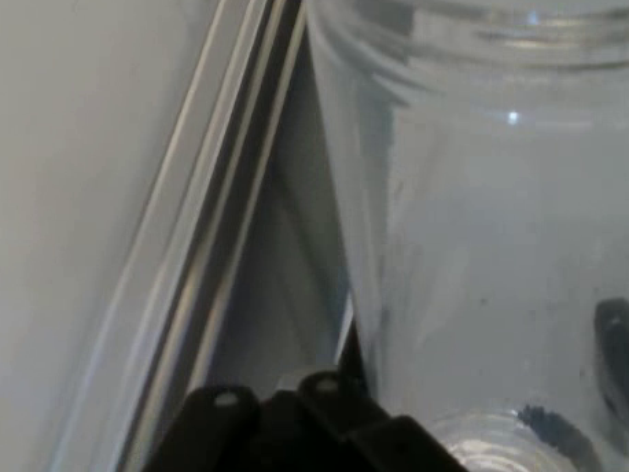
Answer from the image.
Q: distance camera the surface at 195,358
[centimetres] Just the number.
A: 51.7
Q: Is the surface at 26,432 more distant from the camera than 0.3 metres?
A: yes
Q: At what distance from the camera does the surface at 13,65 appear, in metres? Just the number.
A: 0.527
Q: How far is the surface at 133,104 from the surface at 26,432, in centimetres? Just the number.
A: 23.7
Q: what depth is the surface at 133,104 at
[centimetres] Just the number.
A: 60.5
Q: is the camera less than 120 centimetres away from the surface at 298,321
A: yes
